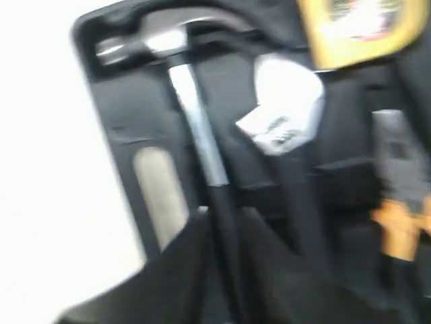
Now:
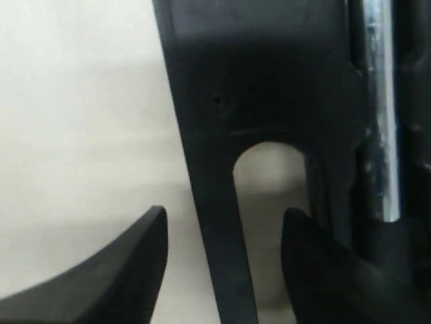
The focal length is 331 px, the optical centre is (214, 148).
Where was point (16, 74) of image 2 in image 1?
[33, 125]
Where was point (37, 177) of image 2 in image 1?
[42, 180]
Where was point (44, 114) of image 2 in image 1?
[45, 144]
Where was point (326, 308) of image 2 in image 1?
on the gripper
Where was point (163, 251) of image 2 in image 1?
on the gripper
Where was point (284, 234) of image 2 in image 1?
on the gripper
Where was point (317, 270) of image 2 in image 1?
on the gripper
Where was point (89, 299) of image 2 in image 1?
on the gripper
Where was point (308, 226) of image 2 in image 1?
on the gripper
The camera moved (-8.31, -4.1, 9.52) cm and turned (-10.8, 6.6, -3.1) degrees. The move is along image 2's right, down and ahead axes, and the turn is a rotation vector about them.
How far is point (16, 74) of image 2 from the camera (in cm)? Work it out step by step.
In image 1: (33, 125)
Lens distortion: small
Corrected for the turn = (33, 125) rotated by (10.8, -6.6, 3.1) degrees = (-25, 44)
Shift in x = -25 - 16 = -41 px
Pixels from centre = -25 - 214 = -239 px
Depth = (focal length * move right - pixels from centre * move ahead) / shift = (331 * (-8.31) - (-239) * 9.52) / (-41) = (-2750.61 - (-2275.28)) / (-41) = -475.33 / (-41) = 11.6 cm
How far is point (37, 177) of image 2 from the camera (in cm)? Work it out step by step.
In image 1: (42, 180)
Lens distortion: small
Corrected for the turn = (42, 180) rotated by (10.8, -6.6, 3.1) degrees = (-10, 106)
Shift in y = 106 - 177 = -71 px
Pixels from centre = 106 - 148 = -42 px
Depth = (focal length * move down - pixels from centre * move ahead) / shift = (331 * (-4.1) - (-42) * 9.52) / (-71) = (-1357.1 - (-399.84)) / (-71) = -957.26 / (-71) = 13.5 cm
